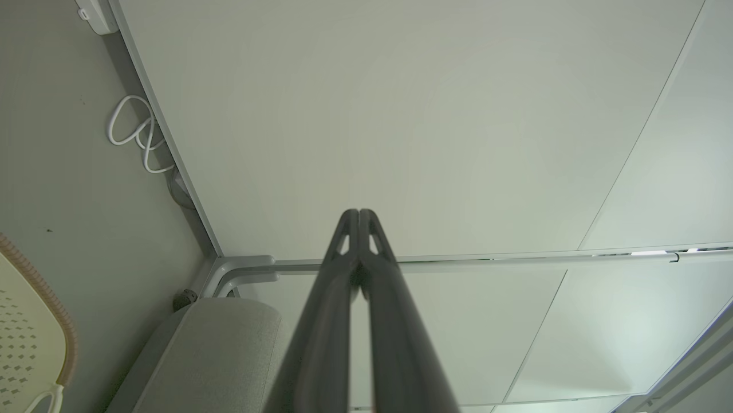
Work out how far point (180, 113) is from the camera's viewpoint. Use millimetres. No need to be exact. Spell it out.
six hundred sixty-five millimetres
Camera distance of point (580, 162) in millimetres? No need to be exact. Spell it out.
seven hundred fifty millimetres
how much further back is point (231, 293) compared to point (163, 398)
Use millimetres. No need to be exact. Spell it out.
five hundred twenty-seven millimetres
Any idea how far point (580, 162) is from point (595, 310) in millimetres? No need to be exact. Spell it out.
six hundred ninety-seven millimetres
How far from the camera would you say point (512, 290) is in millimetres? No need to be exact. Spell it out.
one thousand twenty-five millimetres
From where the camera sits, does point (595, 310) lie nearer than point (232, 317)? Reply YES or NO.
NO
